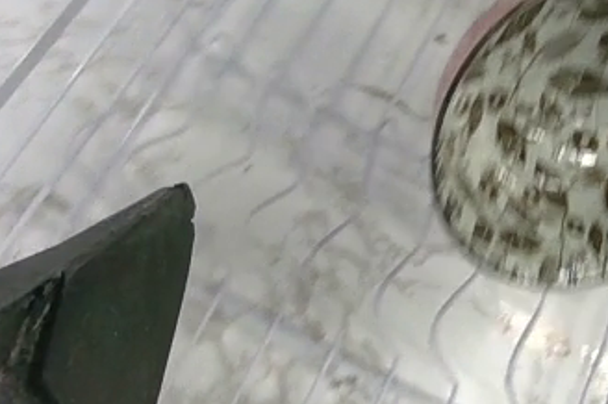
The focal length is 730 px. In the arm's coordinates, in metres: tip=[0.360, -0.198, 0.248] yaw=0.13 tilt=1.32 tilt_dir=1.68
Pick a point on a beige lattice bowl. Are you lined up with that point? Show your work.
Beige lattice bowl: pixel (566, 99)
Going straight down, the gripper lands at: (353, 348)
Error right in the image ≈ 0.065 m
Error up in the image ≈ 0.064 m
Image right, in the arm's axes = (cos(yaw), sin(yaw)) = (cos(0.13), sin(0.13)) = (0.992, 0.130)
Image up, in the arm's axes = (-sin(yaw), cos(yaw)) = (-0.130, 0.992)
Move = error right × image right + error up × image up = 0.065 × (0.992, 0.130) + 0.064 × (-0.130, 0.992) = (0.056, 0.072) m
New position = tip + move = (0.360, -0.198) + (0.056, 0.072) = (0.416, -0.126) m
Length of the move = √(0.056² + 0.072²) = 0.091 m
Lined up (within 0.02 m)? 0.091 ≥ 0.02, so no
